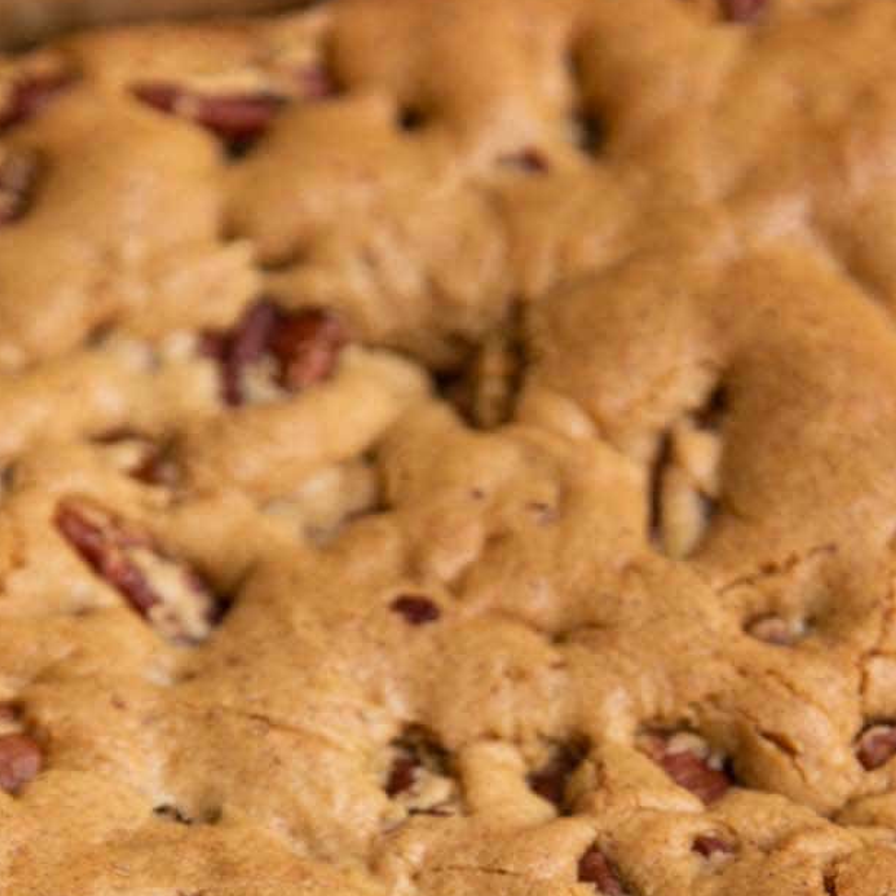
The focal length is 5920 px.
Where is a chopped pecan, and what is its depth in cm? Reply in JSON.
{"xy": [230, 104], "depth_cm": 65.3}
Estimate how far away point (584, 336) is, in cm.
63.0
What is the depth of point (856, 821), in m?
0.596
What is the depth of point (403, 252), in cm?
64.0
